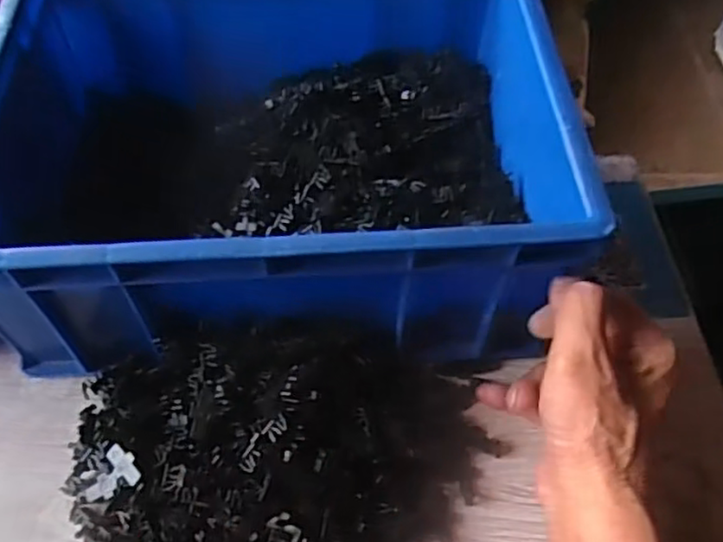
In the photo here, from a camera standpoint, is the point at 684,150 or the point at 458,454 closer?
the point at 458,454

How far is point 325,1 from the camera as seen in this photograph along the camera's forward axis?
50.7 centimetres

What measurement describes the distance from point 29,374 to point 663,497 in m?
0.384

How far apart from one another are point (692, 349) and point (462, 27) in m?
0.278

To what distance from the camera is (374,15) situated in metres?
0.513

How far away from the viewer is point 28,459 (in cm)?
38.4

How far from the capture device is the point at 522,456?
387 millimetres

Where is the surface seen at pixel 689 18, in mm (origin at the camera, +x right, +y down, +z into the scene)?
(940, -721, 2049)

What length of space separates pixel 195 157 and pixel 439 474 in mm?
492

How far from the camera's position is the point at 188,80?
1.762 ft

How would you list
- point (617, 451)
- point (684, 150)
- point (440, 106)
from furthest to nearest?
point (684, 150), point (440, 106), point (617, 451)

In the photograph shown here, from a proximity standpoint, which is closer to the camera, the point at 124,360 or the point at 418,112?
the point at 124,360

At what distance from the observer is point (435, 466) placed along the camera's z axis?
1.247ft

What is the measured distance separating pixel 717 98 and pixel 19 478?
188.0cm

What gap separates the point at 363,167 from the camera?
0.461 m

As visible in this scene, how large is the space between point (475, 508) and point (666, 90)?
1.759 m

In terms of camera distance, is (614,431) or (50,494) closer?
(614,431)

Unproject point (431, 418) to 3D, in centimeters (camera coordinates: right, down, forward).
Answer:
(4.0, 8.8, 39.6)

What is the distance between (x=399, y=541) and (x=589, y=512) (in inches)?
4.09

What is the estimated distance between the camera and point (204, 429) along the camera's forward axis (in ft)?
1.148

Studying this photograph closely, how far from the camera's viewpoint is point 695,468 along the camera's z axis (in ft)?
1.262

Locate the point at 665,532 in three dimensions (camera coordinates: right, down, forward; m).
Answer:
(0.165, 0.144, 0.368)

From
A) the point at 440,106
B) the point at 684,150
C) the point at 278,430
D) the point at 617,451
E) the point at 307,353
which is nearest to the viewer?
the point at 617,451
